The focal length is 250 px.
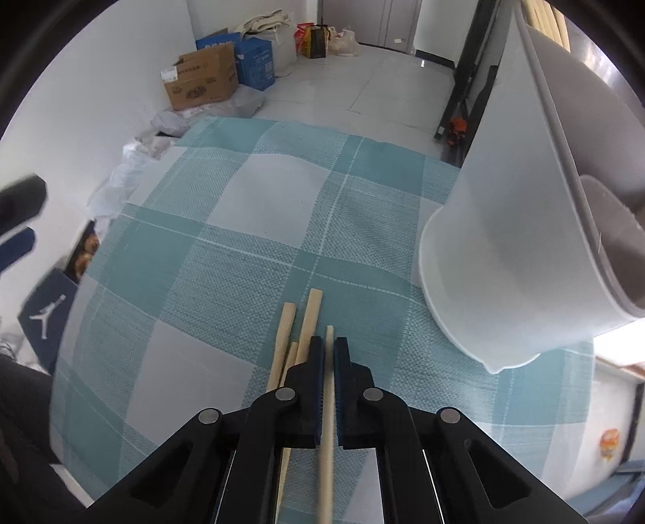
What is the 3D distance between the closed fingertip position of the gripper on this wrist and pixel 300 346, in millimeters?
20

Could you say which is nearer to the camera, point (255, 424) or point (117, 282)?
point (255, 424)

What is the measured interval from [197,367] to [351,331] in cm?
8.4

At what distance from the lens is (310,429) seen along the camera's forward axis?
0.217 ft

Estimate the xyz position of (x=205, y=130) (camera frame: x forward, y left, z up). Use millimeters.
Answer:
(185, 119, 144)

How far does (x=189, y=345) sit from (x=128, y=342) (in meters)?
0.048

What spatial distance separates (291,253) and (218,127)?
162mm

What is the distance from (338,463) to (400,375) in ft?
0.181

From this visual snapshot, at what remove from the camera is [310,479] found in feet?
0.305

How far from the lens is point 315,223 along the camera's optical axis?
0.483 ft

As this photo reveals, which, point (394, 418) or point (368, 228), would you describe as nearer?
point (394, 418)

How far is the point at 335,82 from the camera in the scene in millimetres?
991

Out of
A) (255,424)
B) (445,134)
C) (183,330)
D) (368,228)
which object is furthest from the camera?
(445,134)

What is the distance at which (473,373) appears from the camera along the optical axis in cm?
11.4

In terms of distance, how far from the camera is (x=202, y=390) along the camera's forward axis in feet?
0.354

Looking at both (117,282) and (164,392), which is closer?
(164,392)

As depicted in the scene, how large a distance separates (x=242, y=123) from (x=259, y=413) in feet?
0.757

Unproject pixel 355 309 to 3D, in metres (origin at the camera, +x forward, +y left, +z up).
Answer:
(0.128, -0.013, -0.015)

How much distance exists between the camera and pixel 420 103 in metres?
0.944

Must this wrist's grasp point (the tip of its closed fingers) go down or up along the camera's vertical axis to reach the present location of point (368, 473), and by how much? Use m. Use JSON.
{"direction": "down", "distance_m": 0.059}

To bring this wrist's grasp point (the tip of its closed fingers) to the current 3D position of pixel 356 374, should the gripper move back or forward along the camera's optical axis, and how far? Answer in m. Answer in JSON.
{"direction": "back", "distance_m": 0.039}

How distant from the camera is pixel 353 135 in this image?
18.5cm

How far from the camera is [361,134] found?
80.5 cm

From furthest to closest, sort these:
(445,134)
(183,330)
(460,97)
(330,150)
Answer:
(445,134) → (460,97) → (330,150) → (183,330)

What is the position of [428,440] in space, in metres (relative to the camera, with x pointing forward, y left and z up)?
(0.063, -0.032, -0.052)

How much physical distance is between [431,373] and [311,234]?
10.2cm

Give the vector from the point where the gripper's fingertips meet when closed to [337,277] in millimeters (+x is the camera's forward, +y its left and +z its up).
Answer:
(5, -3, 38)
